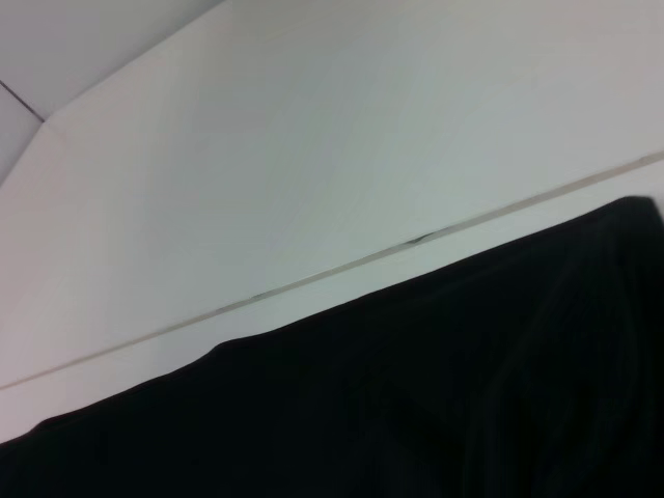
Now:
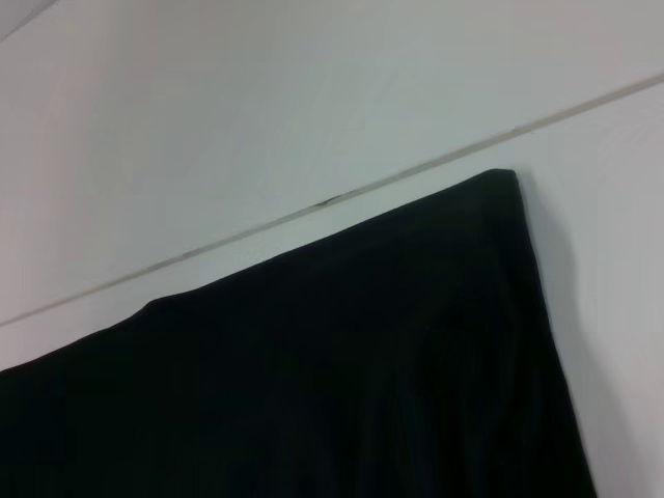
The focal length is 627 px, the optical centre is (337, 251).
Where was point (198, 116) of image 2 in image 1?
[270, 161]
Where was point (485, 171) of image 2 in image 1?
[616, 199]
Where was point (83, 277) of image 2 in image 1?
[141, 321]
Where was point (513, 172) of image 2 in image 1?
[647, 198]
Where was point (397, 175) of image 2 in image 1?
[503, 209]
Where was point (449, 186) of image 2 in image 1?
[569, 217]
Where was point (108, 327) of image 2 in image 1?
[168, 372]
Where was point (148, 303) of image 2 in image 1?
[217, 346]
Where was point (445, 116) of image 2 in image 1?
[555, 148]
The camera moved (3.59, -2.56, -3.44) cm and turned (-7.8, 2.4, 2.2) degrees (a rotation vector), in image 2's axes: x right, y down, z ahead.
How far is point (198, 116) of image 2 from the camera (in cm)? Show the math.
Same point in image 1: (270, 161)
Lens distortion: small
Corrected for the turn = (270, 161) rotated by (7.8, -2.4, -2.2) degrees = (236, 74)
Shift in y = 74 - 116 = -42 px
Pixels from centre = 74 - 251 = -177 px
Depth = (focal length * move down - pixels from centre * move ahead) / shift = (627 * (-2.56) - (-177) * (-3.44)) / (-42) = (-1605.12 - 608.88) / (-42) = -2214 / (-42) = 52.7 cm
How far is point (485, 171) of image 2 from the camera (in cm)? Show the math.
Same point in image 1: (616, 199)
Lens distortion: small
Corrected for the turn = (616, 199) rotated by (7.8, -2.4, -2.2) degrees = (587, 103)
Shift in x = 587 - 485 = 102 px
Pixels from centre = 587 - 337 = 250 px
Depth = (focal length * move right - pixels from centre * move ahead) / shift = (627 * 3.59 - 250 * (-3.44)) / 102 = (2250.93 - (-860)) / 102 = 3110.93 / 102 = 30.5 cm
